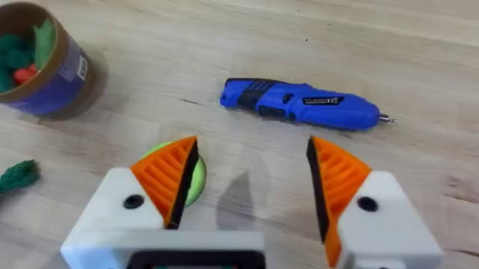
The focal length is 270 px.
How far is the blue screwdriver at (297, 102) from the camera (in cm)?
36.2
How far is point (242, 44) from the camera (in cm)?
43.3
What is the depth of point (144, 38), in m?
0.45
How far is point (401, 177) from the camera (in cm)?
35.0
